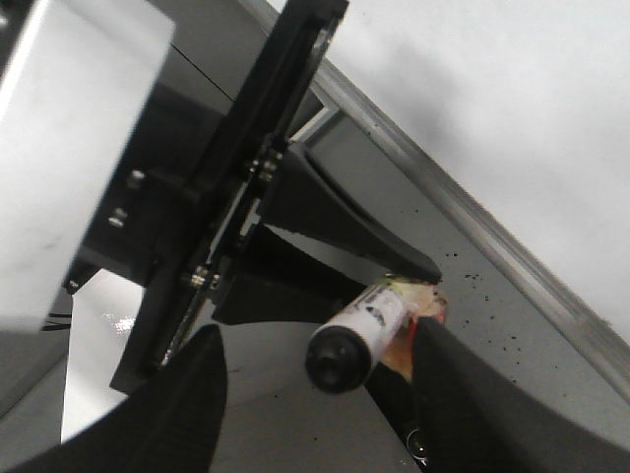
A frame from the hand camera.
If I'm looking through this camera, how far away is point (115, 208)?

149 millimeters

How far from the camera would you say point (483, 74) is?

218 millimeters

Report the depth value at point (422, 95).

257 millimeters

From where the camera is, is point (585, 268) the more distant one compared to point (350, 247)? (Y/N)

Y

Estimate the true distance between point (125, 372) and point (483, 74).

195 millimeters

How far is point (141, 382) away from point (585, 268)?

184 millimeters

How far does the camera sit from point (141, 382)?

181 millimeters

